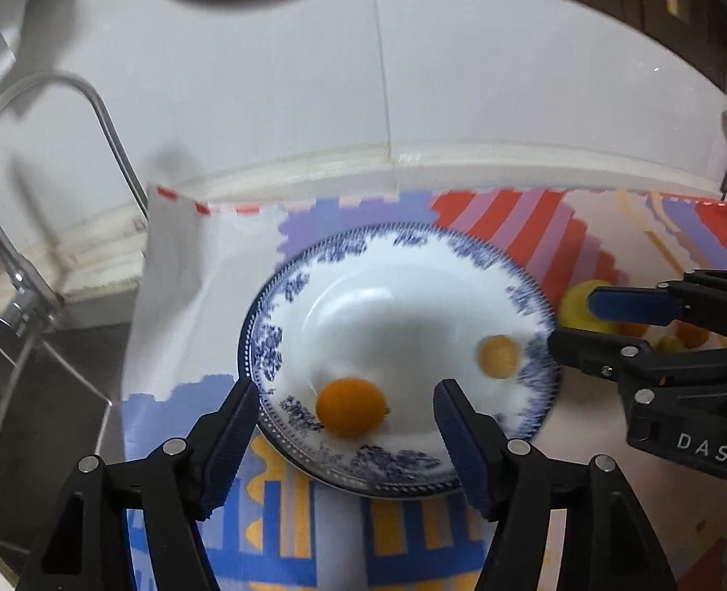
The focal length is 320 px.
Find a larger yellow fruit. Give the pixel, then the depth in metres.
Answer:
(577,306), 0.175 metres

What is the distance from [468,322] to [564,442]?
4.15 inches

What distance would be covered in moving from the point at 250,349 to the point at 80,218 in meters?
0.357

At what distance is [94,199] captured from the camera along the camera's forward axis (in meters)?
0.287

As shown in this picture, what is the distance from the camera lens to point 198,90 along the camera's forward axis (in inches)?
9.08

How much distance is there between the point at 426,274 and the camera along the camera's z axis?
0.812 ft

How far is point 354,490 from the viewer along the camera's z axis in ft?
0.445

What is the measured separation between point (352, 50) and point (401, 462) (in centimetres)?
31.5

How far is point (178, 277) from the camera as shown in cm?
25.0

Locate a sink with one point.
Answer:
[37,390]

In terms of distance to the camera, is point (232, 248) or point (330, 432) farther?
point (232, 248)

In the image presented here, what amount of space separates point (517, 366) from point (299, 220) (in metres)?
0.238

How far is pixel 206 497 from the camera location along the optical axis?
0.060m

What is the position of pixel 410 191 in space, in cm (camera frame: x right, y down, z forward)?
(5.0, -10.9, 32.2)

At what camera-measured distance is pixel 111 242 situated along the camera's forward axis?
1.058ft

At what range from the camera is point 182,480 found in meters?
0.061

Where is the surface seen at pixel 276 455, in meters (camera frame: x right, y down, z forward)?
(-0.049, 0.092, 0.164)

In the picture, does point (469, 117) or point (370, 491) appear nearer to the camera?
point (370, 491)
